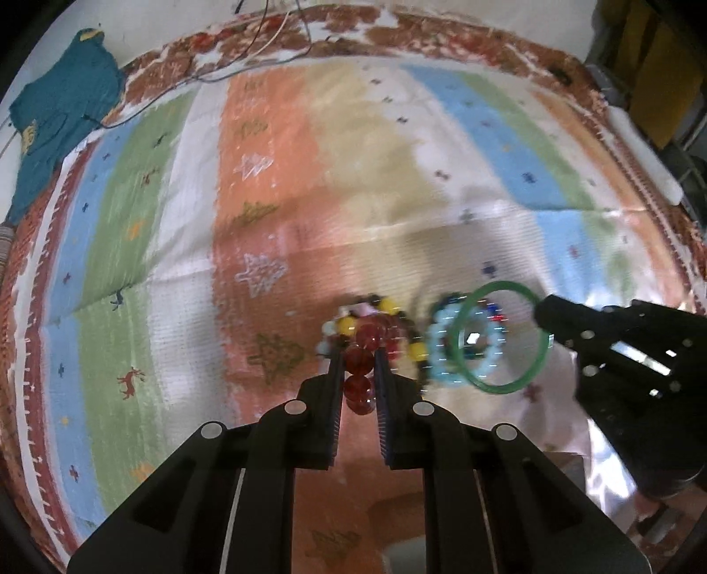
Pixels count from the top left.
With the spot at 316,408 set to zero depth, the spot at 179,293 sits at 114 millimetres.
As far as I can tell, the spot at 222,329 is 186 millimetres from the camera.
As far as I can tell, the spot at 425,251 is 227 millimetres from the camera.
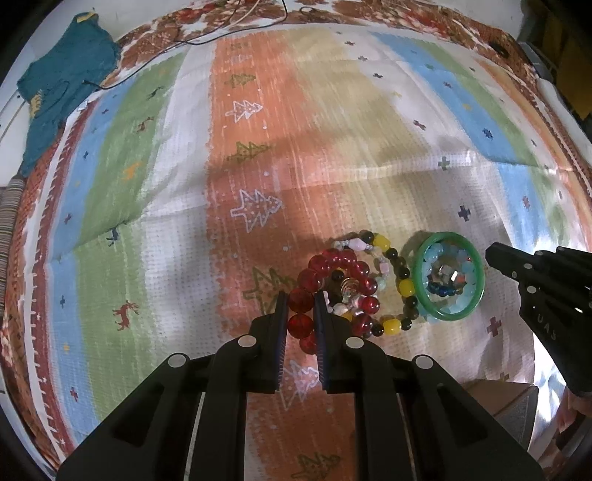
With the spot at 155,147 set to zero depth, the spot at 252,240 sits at -32 millimetres.
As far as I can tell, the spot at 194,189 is 185 millimetres from the camera.
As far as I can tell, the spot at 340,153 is 197 millimetres from the camera.
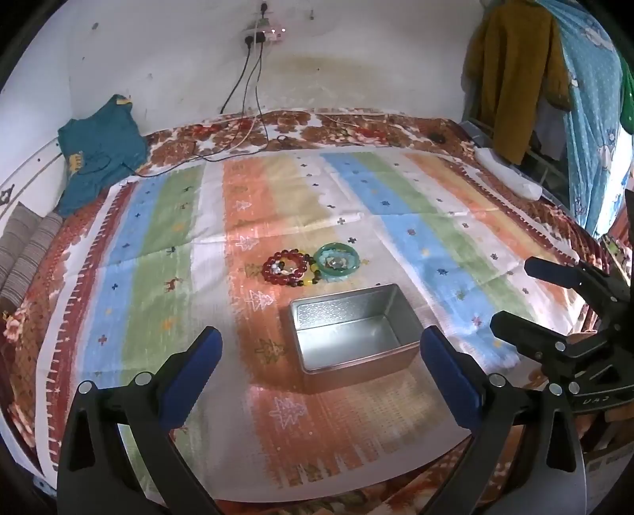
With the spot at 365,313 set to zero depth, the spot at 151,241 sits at 82 millimetres.
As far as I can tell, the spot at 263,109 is 919 millimetres from the camera.
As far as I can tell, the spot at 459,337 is 306 millimetres from the camera.
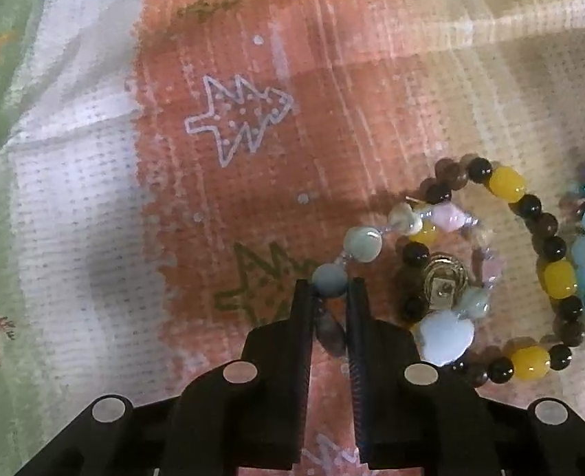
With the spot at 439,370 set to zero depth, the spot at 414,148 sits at 68 millimetres.
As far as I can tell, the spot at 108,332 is 146 millimetres from the camera.
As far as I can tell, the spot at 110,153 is 158 millimetres from the camera.
